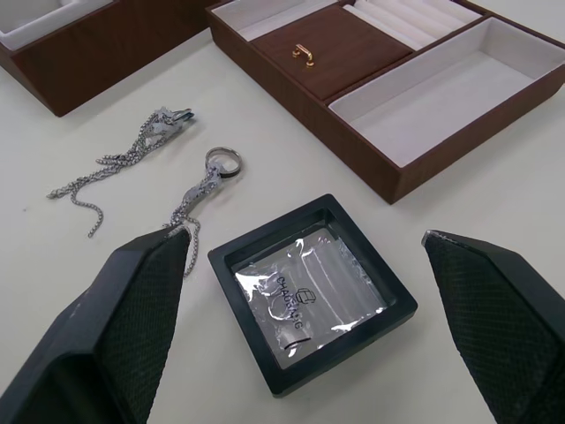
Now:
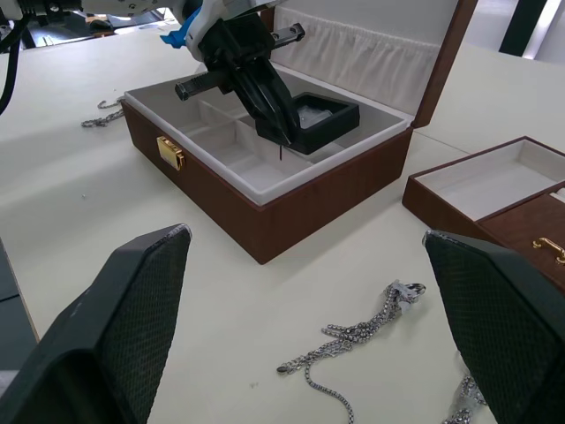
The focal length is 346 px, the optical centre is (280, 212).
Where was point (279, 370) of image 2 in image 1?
[48, 196]
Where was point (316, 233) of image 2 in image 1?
[119, 82]
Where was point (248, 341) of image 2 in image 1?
[29, 179]
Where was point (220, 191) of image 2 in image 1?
out of view
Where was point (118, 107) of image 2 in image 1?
out of view
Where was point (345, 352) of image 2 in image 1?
[112, 174]
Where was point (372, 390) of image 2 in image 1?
[125, 200]
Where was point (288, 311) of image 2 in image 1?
[72, 151]
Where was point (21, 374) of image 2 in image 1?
on the gripper
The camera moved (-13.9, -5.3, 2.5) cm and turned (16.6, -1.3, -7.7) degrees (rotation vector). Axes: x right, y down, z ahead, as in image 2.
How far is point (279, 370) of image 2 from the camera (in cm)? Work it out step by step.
Same point in image 1: (48, 196)
Lens distortion: small
With the camera's turn undone = (48, 196) rotated by (-16.6, 1.3, 7.7) degrees = (53, 266)
Disparity in x = 53 - 279 = -226 px
Pixels from centre = 53 - 280 = -227 px
Depth = (focal length · move right - pixels from centre · move ahead) / disparity = (346 · (-13.9) - (-227) · 2.5) / (-226) = (-4809.4 - (-567.5)) / (-226) = -4241.9 / (-226) = 18.8 cm
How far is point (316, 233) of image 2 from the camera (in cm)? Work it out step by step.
Same point in image 1: (119, 82)
Lens distortion: small
With the camera's turn undone = (119, 82) rotated by (-16.6, 1.3, 7.7) degrees = (150, 170)
Disparity in x = 150 - 316 = -166 px
Pixels from centre = 150 - 280 = -130 px
Depth = (focal length · move right - pixels from centre · move ahead) / disparity = (346 · (-13.9) - (-130) · 2.5) / (-166) = (-4809.4 - (-325)) / (-166) = -4484.4 / (-166) = 27.0 cm
